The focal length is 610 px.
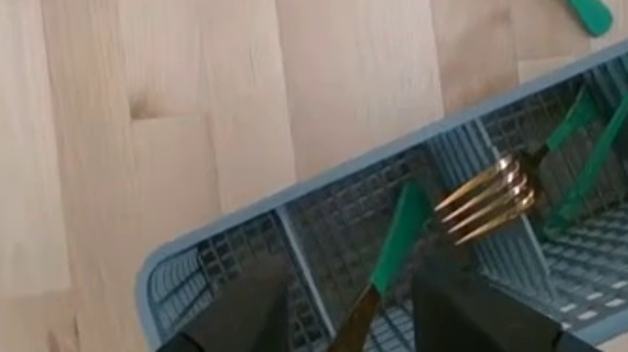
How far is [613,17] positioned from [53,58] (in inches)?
13.34

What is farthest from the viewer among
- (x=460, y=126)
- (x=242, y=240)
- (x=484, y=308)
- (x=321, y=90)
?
(x=321, y=90)

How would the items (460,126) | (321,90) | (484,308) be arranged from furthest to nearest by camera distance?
1. (321,90)
2. (460,126)
3. (484,308)

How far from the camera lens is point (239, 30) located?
370 millimetres

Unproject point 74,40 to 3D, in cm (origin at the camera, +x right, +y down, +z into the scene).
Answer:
(-14.4, -8.2, 36.6)

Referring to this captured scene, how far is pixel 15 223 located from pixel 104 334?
84mm

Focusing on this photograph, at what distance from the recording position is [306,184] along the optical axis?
0.777 ft

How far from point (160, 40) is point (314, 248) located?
15.5 cm

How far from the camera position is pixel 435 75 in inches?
14.70

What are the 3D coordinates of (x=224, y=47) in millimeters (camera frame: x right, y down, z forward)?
(-54, -77, 369)

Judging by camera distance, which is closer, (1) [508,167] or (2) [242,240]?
(1) [508,167]

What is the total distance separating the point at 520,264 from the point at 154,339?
161 mm

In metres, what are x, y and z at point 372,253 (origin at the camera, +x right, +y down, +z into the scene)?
(0.033, 0.045, 0.354)

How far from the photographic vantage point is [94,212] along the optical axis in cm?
36.2

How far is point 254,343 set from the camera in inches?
2.84

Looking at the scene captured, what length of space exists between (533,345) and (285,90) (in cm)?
30.8

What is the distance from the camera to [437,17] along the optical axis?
14.75 inches

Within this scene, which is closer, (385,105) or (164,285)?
(164,285)

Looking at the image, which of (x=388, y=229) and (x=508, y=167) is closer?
(x=508, y=167)

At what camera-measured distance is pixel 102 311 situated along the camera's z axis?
36.0 cm

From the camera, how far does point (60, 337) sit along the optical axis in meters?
0.358

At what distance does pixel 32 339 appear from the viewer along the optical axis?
1.172ft

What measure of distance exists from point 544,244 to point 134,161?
239 millimetres
